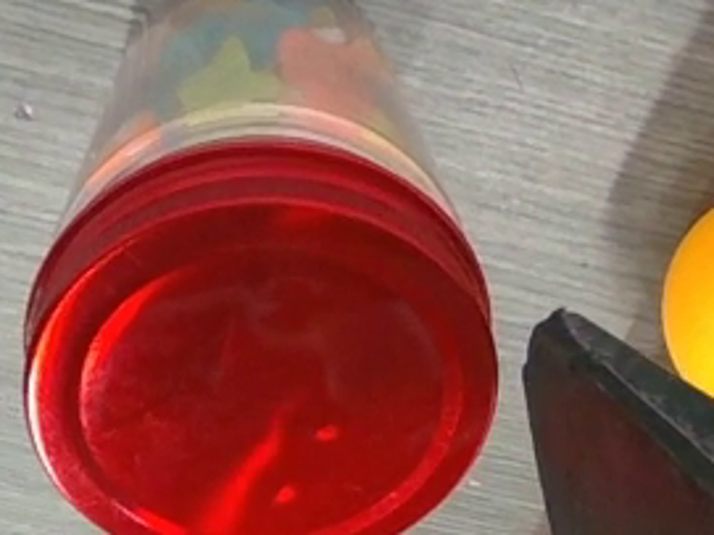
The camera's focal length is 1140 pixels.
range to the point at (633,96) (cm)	27.2
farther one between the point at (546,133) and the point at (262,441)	point at (546,133)
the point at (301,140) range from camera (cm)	15.1
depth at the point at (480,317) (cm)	15.2
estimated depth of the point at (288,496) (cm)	16.1
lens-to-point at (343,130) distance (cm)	15.8
